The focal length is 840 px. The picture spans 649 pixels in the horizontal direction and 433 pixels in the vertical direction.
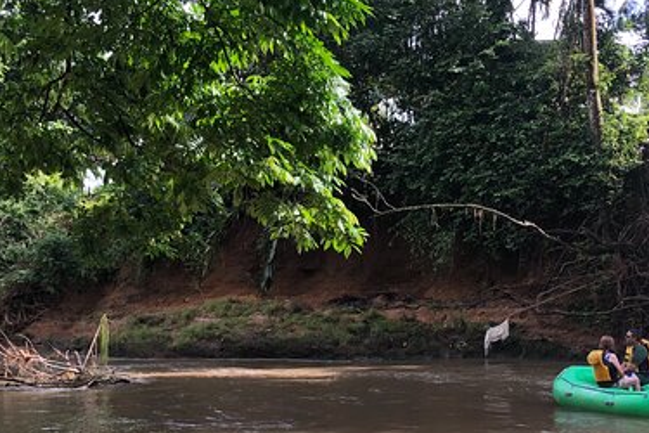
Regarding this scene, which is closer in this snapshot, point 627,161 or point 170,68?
point 170,68

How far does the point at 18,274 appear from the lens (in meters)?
30.5

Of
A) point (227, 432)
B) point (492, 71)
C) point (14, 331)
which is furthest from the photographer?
point (14, 331)

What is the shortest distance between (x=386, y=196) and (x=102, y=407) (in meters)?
15.4

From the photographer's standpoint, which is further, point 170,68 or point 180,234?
point 180,234

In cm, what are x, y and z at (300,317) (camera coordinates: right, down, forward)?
(-73, 310, 2584)

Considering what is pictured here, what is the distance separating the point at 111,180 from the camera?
7.16m

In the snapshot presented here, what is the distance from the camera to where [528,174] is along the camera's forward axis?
23296 millimetres

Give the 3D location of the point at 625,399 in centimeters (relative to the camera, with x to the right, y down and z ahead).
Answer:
(442, 268, 1208)

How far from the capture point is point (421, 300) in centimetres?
2604

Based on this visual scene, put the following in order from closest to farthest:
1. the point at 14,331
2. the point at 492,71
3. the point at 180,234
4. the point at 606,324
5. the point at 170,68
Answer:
the point at 170,68 → the point at 180,234 → the point at 606,324 → the point at 492,71 → the point at 14,331

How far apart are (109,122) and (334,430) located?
618cm

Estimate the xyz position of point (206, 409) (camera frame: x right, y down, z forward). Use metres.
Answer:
(-1.91, 3.14, 13.85)

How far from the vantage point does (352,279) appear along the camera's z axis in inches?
1132

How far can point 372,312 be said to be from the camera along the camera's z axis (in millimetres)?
25310

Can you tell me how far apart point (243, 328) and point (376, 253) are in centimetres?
575

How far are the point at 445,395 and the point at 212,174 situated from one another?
31.7 ft

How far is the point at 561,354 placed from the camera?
71.7 feet

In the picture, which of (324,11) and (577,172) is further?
(577,172)

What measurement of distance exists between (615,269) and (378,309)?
7418mm

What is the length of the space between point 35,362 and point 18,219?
1557cm

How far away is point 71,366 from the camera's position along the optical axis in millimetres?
17700

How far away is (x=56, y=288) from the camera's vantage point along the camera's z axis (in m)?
32.2
